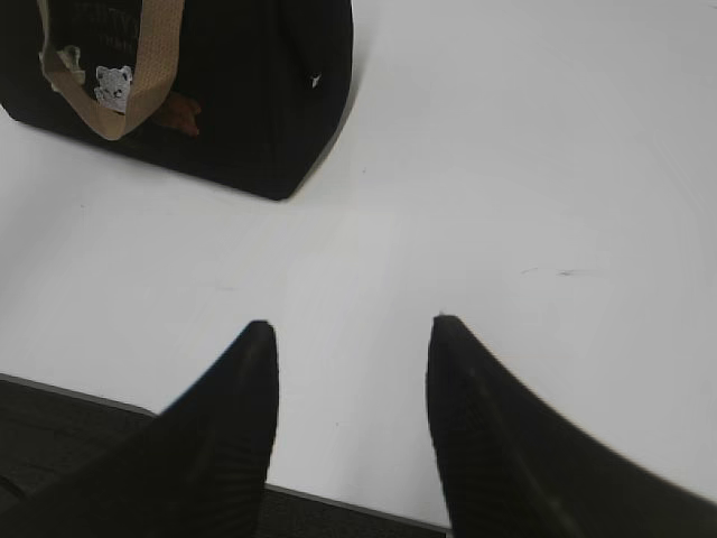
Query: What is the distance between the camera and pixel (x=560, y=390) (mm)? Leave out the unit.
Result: 351
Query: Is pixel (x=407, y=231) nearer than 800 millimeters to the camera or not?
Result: Yep
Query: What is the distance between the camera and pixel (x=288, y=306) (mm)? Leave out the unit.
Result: 380
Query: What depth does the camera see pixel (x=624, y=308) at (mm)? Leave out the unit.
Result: 383
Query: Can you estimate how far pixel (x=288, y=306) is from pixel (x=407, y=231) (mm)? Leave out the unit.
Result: 107
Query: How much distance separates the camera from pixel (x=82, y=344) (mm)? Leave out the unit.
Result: 361
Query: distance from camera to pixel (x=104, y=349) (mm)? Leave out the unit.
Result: 359
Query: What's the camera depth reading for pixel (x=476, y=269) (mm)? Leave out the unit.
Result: 400
